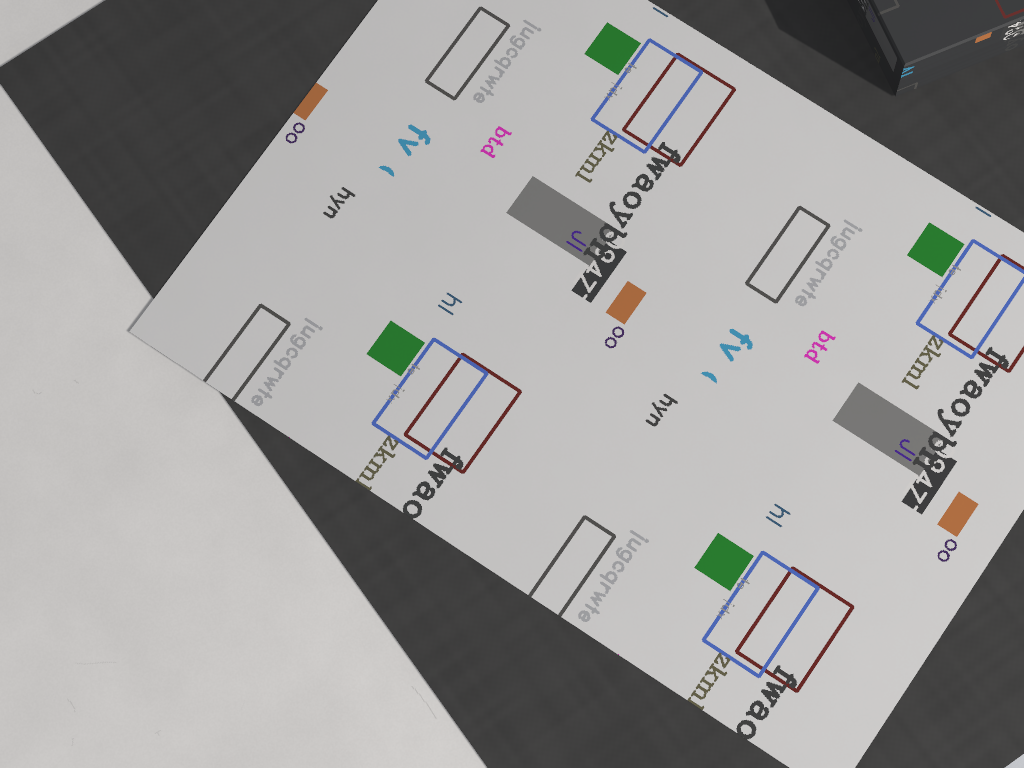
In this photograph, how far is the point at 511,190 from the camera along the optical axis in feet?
3.77

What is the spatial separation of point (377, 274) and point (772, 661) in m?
0.20

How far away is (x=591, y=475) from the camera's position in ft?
3.67

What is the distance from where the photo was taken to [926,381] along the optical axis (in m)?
1.13

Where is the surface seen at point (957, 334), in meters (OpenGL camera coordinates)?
(0.158, 0.018, -1.133)

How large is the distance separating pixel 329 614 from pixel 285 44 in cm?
21.4

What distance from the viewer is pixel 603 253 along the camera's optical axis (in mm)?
1143

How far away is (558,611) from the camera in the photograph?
1104 millimetres

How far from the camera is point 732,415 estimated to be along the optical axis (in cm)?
112.5

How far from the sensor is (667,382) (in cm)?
112.9

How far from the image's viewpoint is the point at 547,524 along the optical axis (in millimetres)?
1113

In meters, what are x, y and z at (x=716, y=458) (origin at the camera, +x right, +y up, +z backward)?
(0.072, -0.026, -1.120)

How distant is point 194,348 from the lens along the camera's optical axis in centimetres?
113.3

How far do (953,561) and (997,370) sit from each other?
72 mm

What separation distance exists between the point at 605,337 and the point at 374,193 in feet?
0.33

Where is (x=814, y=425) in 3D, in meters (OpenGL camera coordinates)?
(0.106, -0.015, -1.124)

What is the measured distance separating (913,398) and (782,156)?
0.10 metres

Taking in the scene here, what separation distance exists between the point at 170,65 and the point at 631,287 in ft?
0.62
